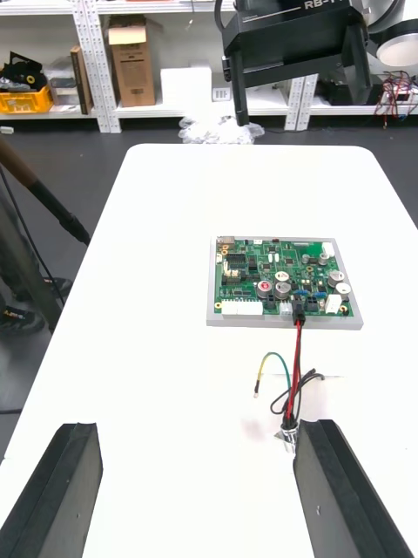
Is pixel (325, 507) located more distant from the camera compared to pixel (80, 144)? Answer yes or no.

no

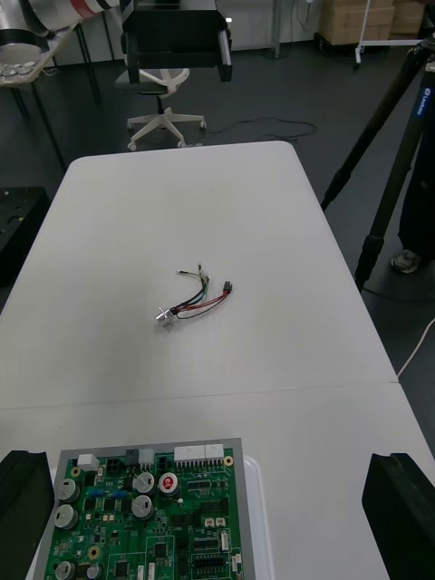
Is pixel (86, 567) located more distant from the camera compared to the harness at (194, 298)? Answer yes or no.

no

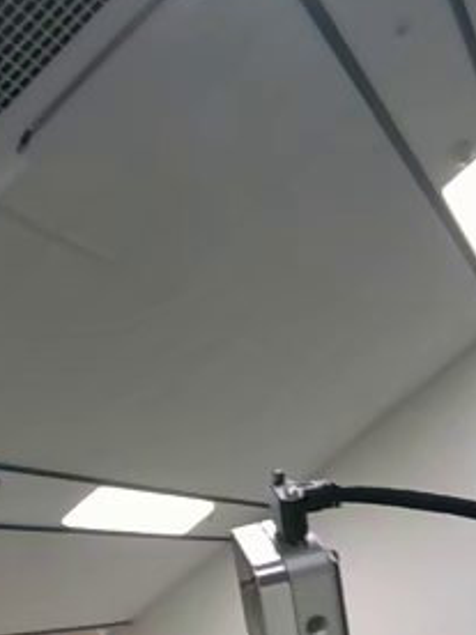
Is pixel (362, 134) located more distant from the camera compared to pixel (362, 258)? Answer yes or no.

no

